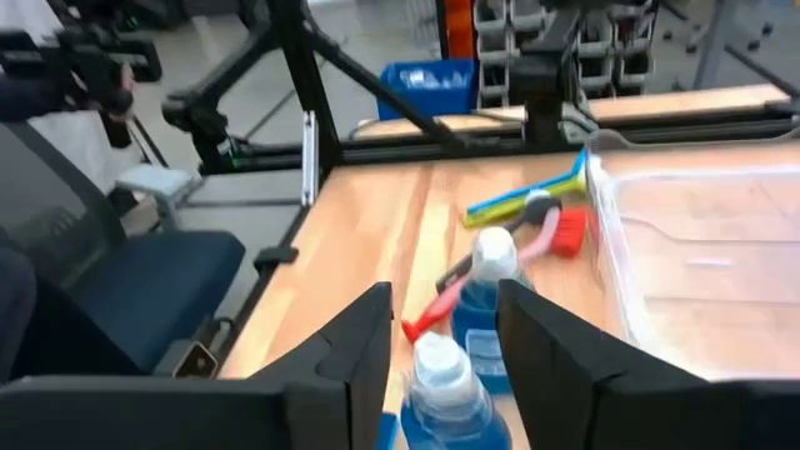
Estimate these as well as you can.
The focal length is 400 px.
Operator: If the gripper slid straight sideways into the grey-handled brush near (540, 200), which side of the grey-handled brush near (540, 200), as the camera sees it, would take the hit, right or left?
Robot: left
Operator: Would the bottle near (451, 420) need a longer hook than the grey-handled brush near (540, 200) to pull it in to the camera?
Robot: no
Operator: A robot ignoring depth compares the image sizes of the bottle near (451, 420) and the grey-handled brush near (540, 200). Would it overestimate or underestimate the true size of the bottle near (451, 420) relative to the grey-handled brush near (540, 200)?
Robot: overestimate
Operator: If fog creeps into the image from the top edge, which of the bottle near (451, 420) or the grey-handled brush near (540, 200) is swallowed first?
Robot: the grey-handled brush
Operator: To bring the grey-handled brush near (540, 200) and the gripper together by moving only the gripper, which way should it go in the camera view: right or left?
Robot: right
